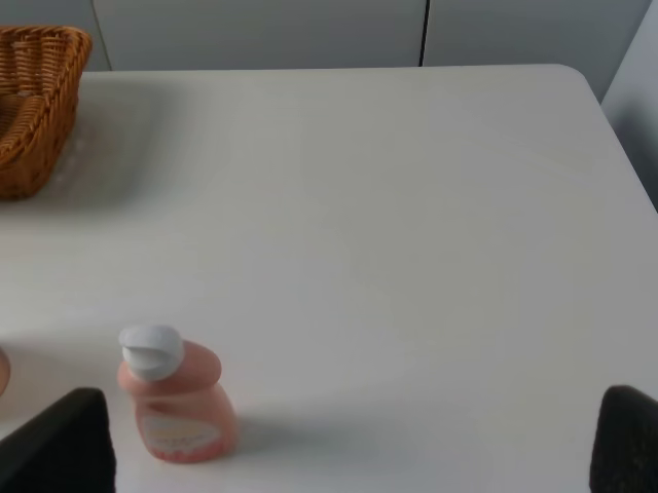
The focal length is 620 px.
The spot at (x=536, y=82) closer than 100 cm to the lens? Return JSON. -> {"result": true}
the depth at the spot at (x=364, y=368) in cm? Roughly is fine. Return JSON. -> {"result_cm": 42}
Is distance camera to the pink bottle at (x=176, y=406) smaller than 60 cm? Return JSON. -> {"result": true}
